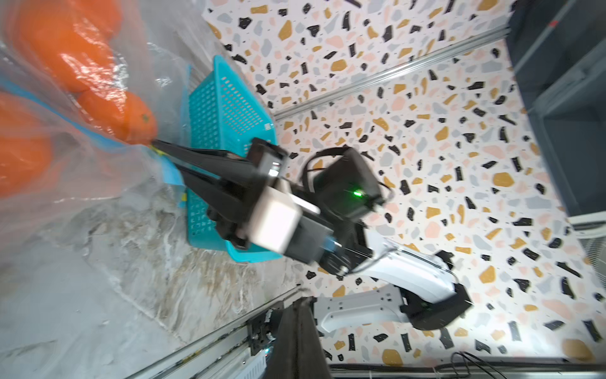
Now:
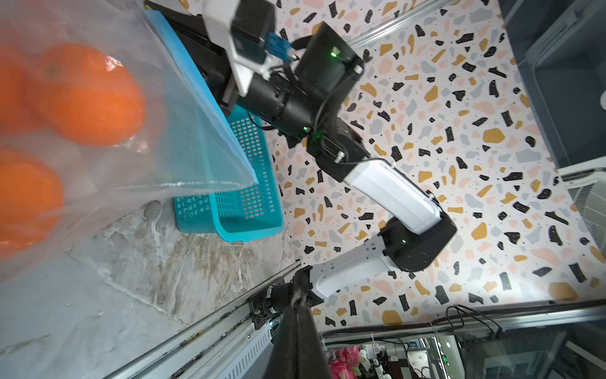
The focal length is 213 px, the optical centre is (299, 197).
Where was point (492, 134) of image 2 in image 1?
[501, 177]
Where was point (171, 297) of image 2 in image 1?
[173, 312]
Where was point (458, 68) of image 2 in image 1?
[469, 112]
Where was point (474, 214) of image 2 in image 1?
[483, 256]
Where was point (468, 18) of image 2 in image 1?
[480, 68]
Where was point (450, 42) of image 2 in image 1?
[462, 88]
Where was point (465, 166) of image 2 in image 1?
[474, 206]
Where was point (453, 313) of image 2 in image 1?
[458, 360]
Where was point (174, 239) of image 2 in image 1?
[183, 252]
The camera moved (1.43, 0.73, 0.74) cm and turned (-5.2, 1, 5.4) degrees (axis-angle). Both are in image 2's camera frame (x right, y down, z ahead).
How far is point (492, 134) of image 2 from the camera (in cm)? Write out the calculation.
Match in image 1: (501, 177)
Lens distortion: small
Without the rotation = (501, 177) rotated by (5.2, -1, -5.4) degrees = (494, 139)
Shift in y = 139 − 134 = 5 px, too small to triangulate
Depth by eye ≈ 71.7 cm
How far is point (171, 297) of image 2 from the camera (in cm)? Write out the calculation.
Match in image 1: (173, 312)
Lens distortion: small, but non-square pixels can throw off triangulation
Depth by eye ≈ 31.8 cm
